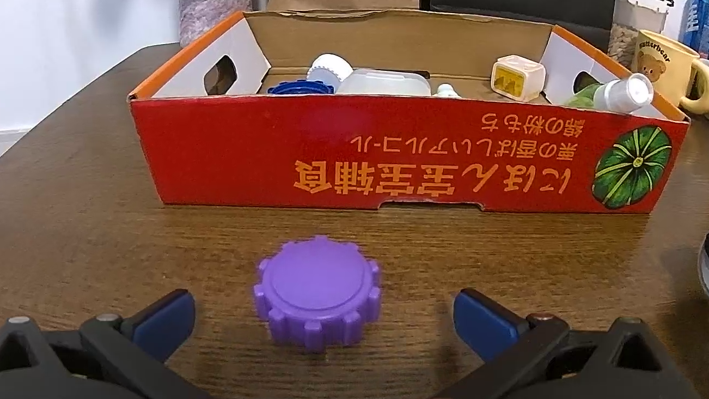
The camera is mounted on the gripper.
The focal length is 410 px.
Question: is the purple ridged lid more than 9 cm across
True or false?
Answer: false

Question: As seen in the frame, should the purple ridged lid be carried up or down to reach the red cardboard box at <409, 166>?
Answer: up

